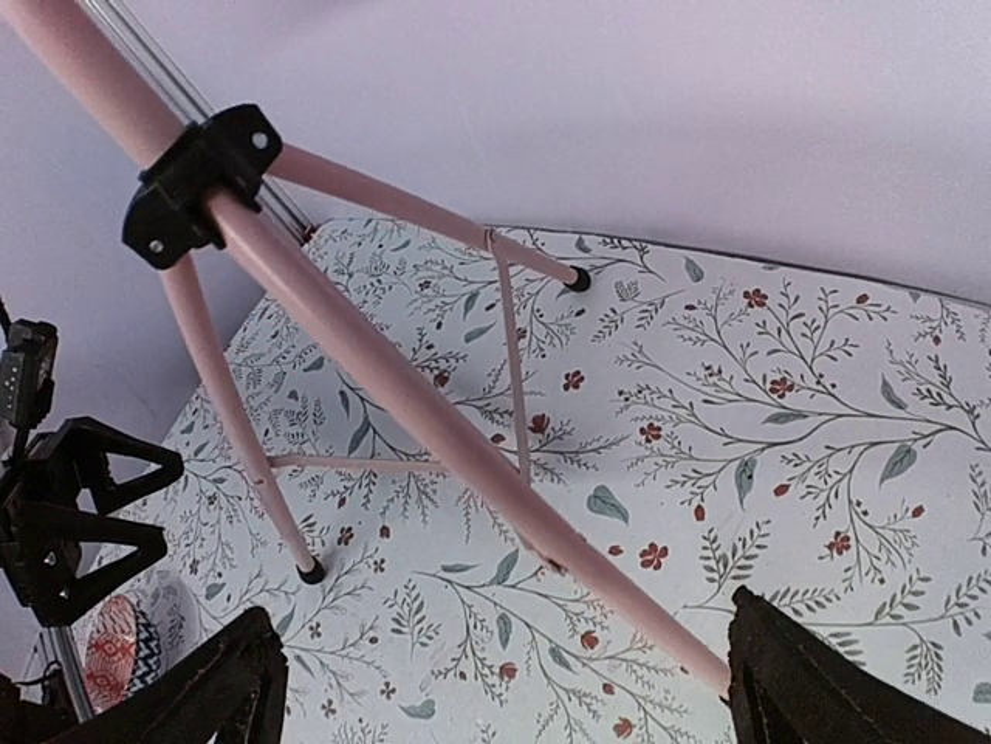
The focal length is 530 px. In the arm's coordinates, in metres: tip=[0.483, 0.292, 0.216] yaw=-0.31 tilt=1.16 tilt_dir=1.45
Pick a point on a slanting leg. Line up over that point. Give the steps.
Slanting leg: at (420, 396)
Going straight down, the gripper lands at: (664, 683)
Error right in the image ≈ -0.025 m
Error up in the image ≈ 0.069 m
Image right, in the arm's axes = (cos(yaw), sin(yaw)) = (cos(-0.31), sin(-0.31)) = (0.952, -0.305)
Image up, in the arm's axes = (-sin(yaw), cos(yaw)) = (0.305, 0.952)
Move = error right * image right + error up * image up = -0.025 * (0.952, -0.305) + 0.069 * (0.305, 0.952) = (-0.003, 0.073) m
Goal = tip + move = (0.483, 0.292) + (-0.003, 0.073) = (0.480, 0.365) m
Length of the move = sqrt((-0.003)^2 + 0.073^2) = 0.073 m
Lined up to begin with (within 0.02 m)? 0.073 >= 0.02, so no
